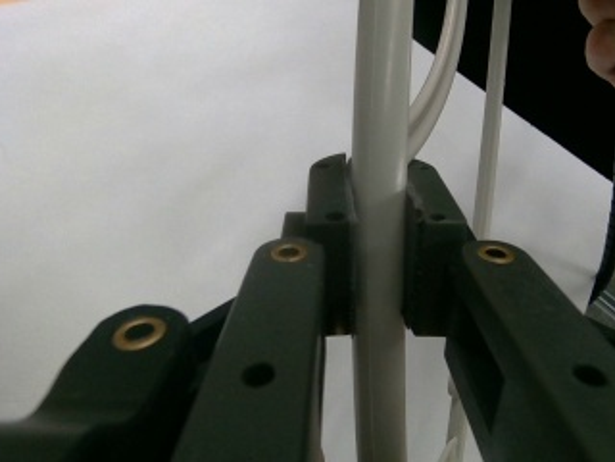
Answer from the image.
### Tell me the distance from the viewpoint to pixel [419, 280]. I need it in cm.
About 8.7 centimetres from the camera.

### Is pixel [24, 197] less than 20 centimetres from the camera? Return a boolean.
False

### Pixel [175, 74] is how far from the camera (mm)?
The depth is 358 millimetres.

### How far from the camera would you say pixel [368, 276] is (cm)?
Estimated at 9.7 centimetres.

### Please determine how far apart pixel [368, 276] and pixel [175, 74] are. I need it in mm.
It's about 321 millimetres.

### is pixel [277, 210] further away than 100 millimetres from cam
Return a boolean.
True

